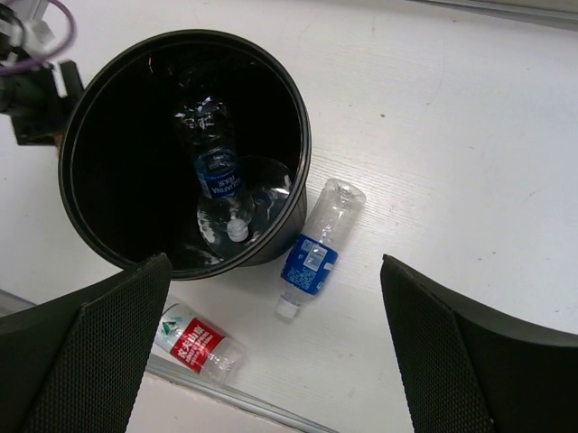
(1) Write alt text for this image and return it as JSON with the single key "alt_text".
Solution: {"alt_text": "Overhead view of a black bin and plastic bottles on a white surface, with dark gripper fingers at the bottom edge."}
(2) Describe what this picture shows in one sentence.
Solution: Seen from above between two dark gripper fingers, a round black bin with a clear plastic bottle inside stands on a white surface, with two more plastic bottles lying beside it.
(3) So how far away from us is the blue-labelled bottle at column 217, row 171 in this picture? (Unit: mm)
Solution: That's 438 millimeters.
(4) Is the distance from the camera to the spot at column 130, row 154 greater than the distance to the spot at column 121, row 56?
Solution: yep
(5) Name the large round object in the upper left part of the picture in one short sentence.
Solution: It is an open black bin.
